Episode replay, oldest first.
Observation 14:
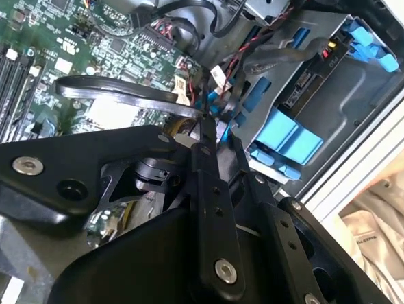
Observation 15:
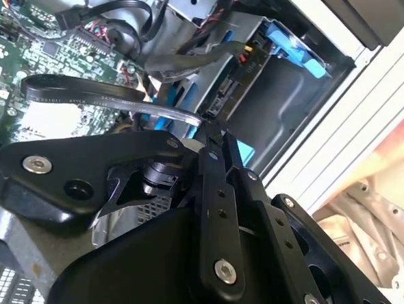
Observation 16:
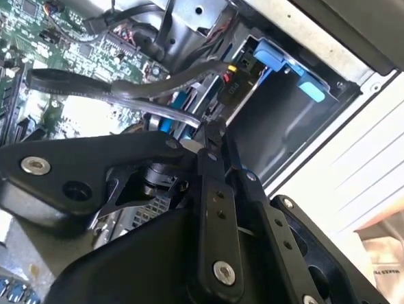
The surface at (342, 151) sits 14.2 inches from the camera.
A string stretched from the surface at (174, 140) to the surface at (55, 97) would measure 10.1 inches.
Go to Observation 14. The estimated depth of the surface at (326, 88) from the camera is 10.0 inches.
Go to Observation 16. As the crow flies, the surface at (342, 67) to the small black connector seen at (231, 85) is 2.3 inches.
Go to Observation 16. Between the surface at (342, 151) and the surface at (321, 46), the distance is 10.6 inches.
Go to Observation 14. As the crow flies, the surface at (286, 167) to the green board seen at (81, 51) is 8.8 inches.
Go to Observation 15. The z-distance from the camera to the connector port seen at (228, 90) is 7.0 inches.
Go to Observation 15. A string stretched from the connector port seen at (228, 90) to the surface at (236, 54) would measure 1.0 inches.
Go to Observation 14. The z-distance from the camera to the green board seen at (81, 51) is 10.5 inches.
